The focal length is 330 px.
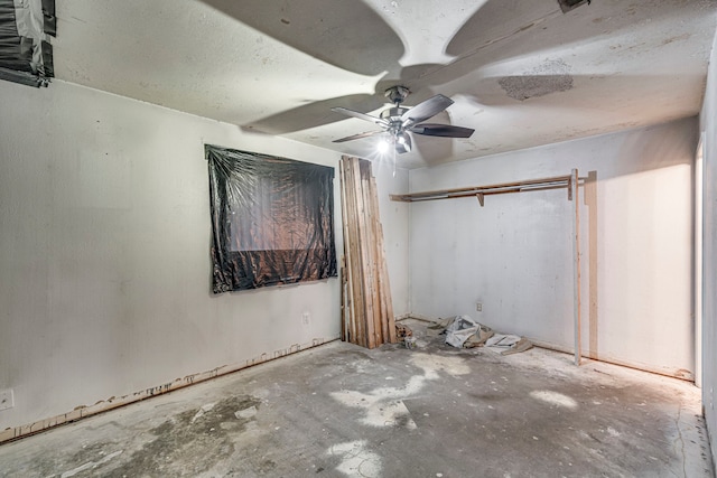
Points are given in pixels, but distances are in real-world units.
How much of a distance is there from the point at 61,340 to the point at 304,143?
9.25 feet

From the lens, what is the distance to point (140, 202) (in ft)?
8.96

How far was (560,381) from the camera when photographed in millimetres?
3018

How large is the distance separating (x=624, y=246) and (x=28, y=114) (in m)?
5.20

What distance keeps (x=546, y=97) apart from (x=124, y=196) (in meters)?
3.46

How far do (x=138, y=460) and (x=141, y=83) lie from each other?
2.50 metres

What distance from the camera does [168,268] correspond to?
2.87m

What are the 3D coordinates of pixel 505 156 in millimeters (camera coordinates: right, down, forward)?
(1899, -1069, 4262)

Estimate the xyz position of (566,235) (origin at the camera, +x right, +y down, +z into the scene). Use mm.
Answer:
(2373, -38, 3775)

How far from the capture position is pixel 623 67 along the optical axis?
218cm

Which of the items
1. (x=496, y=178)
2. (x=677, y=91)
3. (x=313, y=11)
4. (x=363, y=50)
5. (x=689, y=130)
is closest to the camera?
(x=313, y=11)

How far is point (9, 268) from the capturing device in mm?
2188

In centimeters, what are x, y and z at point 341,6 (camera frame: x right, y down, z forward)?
(-8, -112, 159)

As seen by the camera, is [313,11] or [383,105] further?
[383,105]

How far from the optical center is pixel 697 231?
2934mm

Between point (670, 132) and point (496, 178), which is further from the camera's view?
point (496, 178)

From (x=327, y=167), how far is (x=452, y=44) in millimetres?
2389

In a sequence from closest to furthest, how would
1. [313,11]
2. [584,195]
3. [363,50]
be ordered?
[313,11] < [363,50] < [584,195]

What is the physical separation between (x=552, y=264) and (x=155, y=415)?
4.17 meters

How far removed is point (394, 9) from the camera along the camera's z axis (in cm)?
161

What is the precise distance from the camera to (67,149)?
7.89ft

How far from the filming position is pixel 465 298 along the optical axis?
15.3ft

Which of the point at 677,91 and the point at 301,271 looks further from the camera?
the point at 301,271
